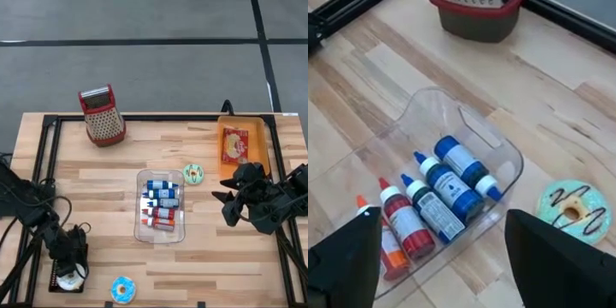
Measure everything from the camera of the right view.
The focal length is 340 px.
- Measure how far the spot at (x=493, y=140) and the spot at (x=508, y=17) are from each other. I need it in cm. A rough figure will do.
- About 28 centimetres.
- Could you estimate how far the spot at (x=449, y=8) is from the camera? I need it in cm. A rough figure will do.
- Approximately 57 centimetres.
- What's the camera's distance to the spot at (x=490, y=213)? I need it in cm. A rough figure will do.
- Roughly 45 centimetres from the viewpoint.
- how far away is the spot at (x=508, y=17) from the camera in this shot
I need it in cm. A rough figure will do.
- The camera is 58 centimetres from the spot at (x=508, y=17).
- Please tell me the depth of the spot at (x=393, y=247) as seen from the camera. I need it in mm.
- It's about 401 millimetres away.
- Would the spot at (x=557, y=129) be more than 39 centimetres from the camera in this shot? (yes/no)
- Yes.
